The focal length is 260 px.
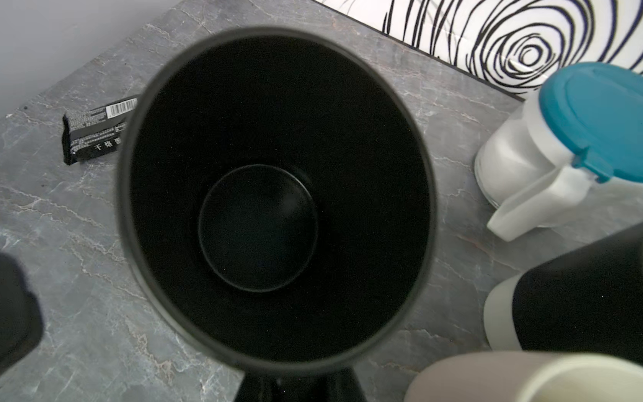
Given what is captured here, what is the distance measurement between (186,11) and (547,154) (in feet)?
1.263

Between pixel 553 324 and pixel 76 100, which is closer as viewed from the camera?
pixel 553 324

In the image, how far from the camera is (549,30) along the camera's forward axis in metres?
0.280

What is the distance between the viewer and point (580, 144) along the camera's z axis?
6.34 inches

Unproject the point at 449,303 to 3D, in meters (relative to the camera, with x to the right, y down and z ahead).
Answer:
(0.090, 0.069, 0.194)

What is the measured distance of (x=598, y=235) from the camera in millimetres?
231

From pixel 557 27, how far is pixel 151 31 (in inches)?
16.92

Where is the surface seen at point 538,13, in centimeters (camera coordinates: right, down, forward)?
(21.3, -17.4, 27.5)

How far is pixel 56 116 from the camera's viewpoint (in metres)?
0.221

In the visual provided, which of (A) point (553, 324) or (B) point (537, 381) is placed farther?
(A) point (553, 324)

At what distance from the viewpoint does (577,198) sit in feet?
0.524

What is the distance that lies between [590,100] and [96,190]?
0.354 meters

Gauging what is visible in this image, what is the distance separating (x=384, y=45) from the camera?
0.309 meters

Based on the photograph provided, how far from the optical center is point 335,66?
0.076 metres

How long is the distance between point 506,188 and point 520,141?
0.116ft

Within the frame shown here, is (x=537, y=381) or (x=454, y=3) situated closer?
(x=537, y=381)

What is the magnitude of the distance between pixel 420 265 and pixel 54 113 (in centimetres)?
33.4

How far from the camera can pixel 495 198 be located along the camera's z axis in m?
0.223

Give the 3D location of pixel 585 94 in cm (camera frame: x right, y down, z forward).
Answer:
(16.1, -6.2, 17.4)

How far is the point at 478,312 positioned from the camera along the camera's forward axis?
19.4cm

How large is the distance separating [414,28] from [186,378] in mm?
408

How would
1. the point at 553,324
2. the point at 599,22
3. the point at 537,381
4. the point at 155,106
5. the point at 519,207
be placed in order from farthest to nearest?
the point at 599,22
the point at 519,207
the point at 553,324
the point at 537,381
the point at 155,106

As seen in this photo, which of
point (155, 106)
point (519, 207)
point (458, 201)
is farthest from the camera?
point (458, 201)
